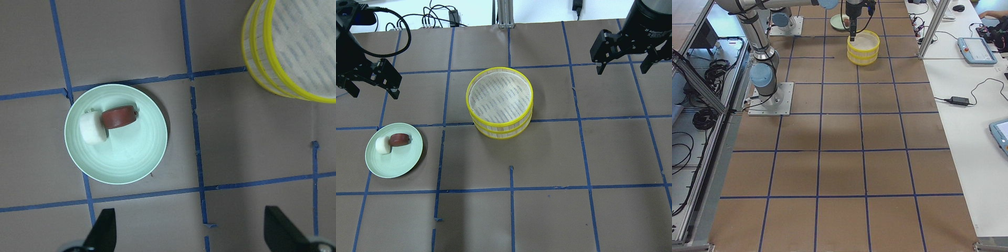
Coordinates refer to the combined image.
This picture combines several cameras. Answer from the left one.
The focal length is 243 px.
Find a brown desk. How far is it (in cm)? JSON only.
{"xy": [252, 137], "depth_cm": 50.0}
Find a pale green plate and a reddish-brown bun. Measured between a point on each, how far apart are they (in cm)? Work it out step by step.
Pale green plate: at (128, 160), depth ≈ 50.6 cm
Reddish-brown bun: at (118, 116), depth ≈ 44.8 cm
Offset across the image ≈ 8.9 cm
Depth offset = 50.6 - 44.8 = 5.8 cm
Distance = sqrt(offset across the image^2 + depth offset^2) = sqrt(8.9^2 + 5.8^2) = 10.6 cm
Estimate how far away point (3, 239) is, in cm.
54.1
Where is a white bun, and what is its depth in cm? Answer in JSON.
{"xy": [92, 128], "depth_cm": 45.4}
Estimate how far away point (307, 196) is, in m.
0.52
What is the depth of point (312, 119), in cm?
49.3
